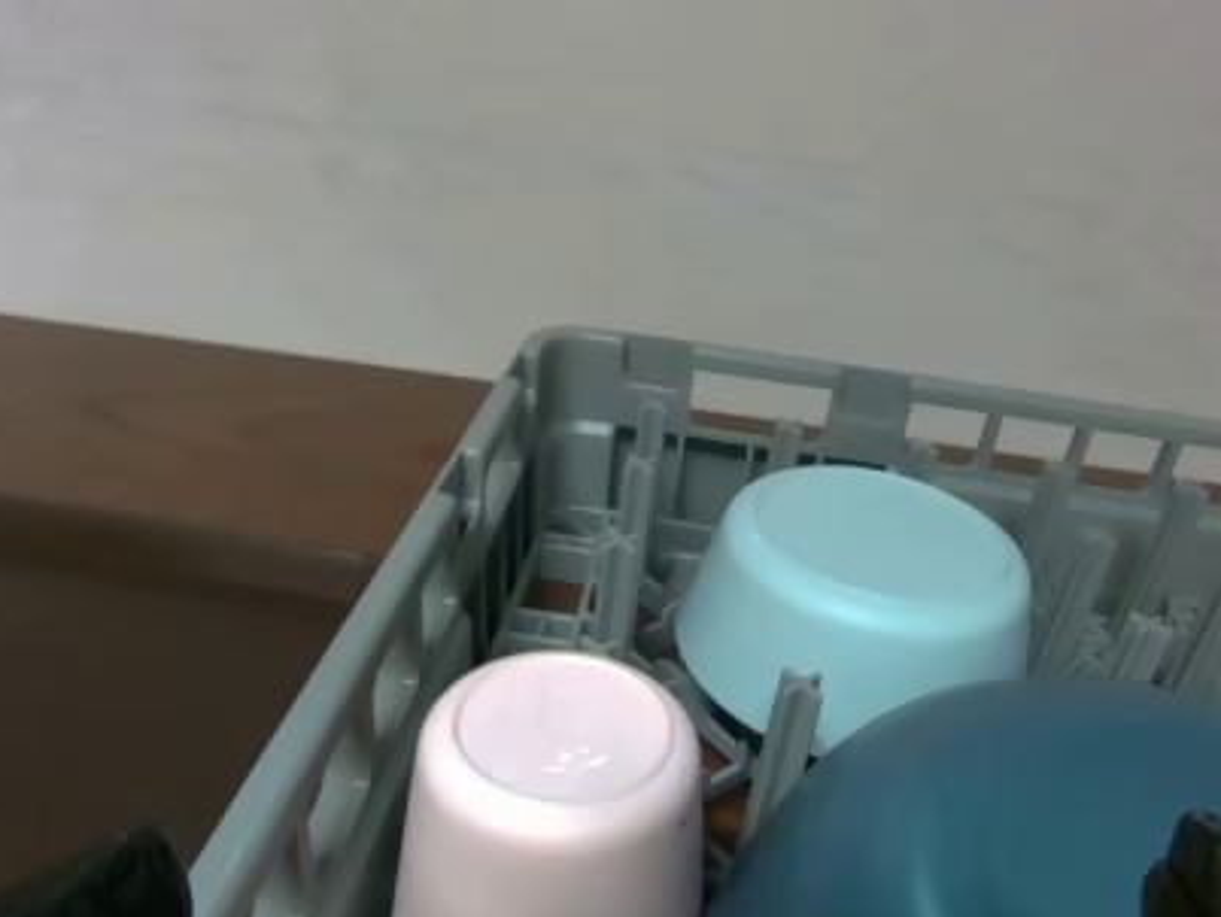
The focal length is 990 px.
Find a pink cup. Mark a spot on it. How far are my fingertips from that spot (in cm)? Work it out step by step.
Where the fingertips would meet: at (651, 904), depth ≈ 9.5 cm
Pink cup: at (551, 860), depth ≈ 18.0 cm
Ahead = object depth − fingertip depth = 18.0 − 9.5 = 8.5 cm
Right of the fingertips ≈ -1.8 cm
Down from the fingertips ≈ 2.3 cm
Straight-line distance = √(ahead² + right² + down²) = √(8.5² + (-1.8)² + 2.3²) = 9.0 cm
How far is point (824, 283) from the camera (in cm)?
57.9
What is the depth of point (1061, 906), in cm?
16.7
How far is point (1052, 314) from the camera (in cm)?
57.9
